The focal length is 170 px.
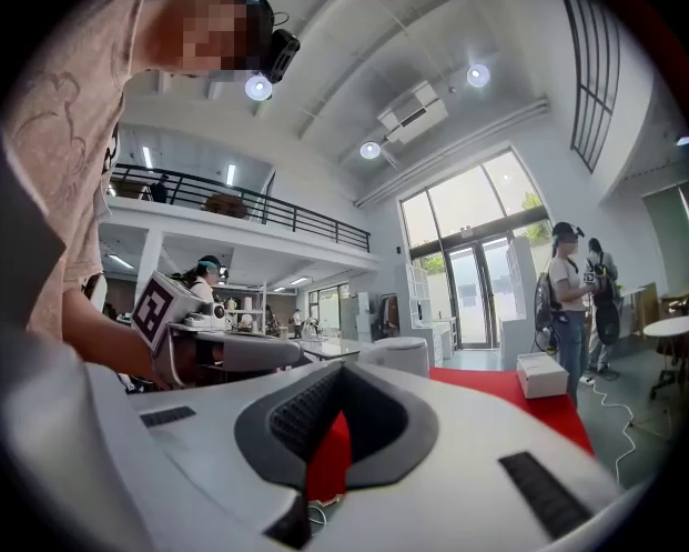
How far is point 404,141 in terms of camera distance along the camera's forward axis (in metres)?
3.37

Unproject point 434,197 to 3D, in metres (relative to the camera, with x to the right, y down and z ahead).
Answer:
(2.558, -2.234, 4.148)

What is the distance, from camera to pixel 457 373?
65.9 centimetres

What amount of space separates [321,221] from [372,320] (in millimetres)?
2773

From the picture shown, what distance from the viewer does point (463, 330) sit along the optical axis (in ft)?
10.69

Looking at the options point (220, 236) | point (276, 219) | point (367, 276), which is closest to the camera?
point (220, 236)

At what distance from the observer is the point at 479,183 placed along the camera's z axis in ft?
10.29

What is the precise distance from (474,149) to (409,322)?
4.43m

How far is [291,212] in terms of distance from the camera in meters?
3.52

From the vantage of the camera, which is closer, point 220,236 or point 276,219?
point 220,236

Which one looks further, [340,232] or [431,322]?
[340,232]

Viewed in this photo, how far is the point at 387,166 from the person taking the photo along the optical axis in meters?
4.63

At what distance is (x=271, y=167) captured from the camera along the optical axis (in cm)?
388.0

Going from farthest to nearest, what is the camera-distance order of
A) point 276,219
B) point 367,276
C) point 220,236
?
point 367,276, point 276,219, point 220,236

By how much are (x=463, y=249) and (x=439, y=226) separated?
90.0 centimetres

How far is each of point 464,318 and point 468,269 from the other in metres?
1.14

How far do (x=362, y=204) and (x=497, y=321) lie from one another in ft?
15.82

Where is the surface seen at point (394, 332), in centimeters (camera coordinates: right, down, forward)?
(111.2, 126.7, 355.0)

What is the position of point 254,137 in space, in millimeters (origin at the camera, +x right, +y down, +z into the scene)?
(-2274, -3495, 3168)

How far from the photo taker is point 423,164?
364.4 centimetres

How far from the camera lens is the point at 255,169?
405.9cm

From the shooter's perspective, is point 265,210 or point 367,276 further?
point 367,276

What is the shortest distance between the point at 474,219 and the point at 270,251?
15.219 feet
